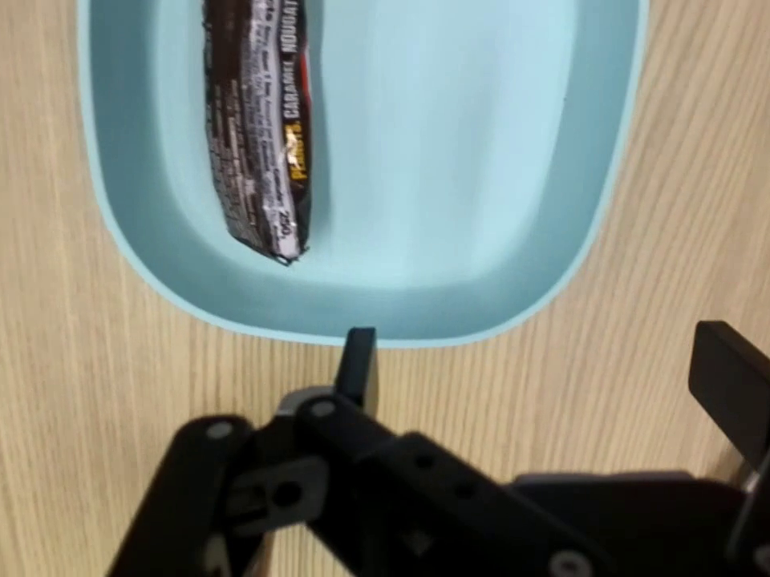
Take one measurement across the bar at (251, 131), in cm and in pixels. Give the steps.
Real size ≈ 3.5 cm
Edges: (206, 133), (310, 130)
Size in pixels = √((310 - 206)² + (133 - 130)²) = 104 px
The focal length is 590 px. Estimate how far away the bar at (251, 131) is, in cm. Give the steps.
Distance = focal length × real size / size in pixels = 590 × 3.5 / 104 = 19.9 cm
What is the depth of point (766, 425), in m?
0.124
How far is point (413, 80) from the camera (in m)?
0.228
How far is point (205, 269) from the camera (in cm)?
23.3
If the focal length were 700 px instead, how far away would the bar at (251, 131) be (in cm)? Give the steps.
Distance = focal length × real size / size in pixels = 700 × 3.5 / 104 = 23.6 cm
